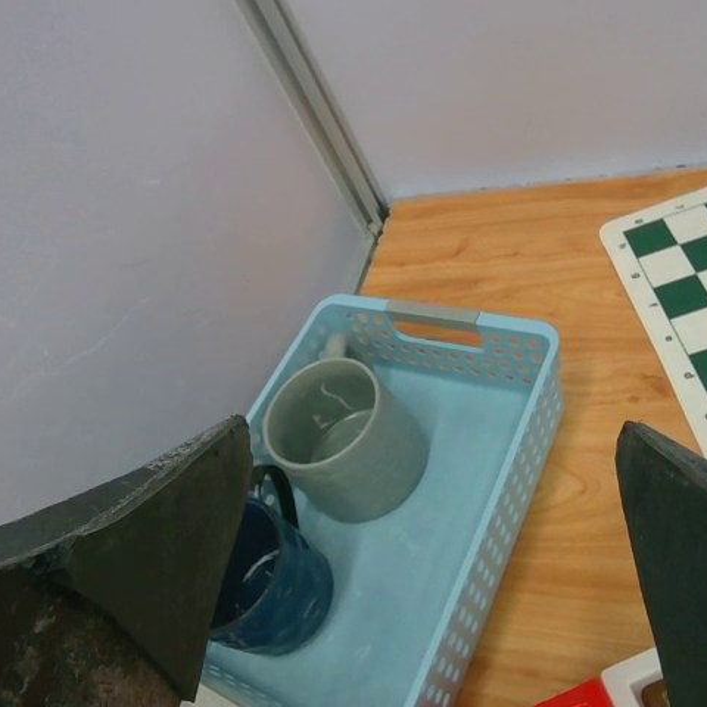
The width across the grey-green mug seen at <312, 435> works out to 125 millimetres.
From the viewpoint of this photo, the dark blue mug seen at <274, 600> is 388 millimetres away.
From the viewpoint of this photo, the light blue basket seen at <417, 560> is 448 millimetres away.
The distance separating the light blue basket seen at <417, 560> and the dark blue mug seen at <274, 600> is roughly 105 millimetres.
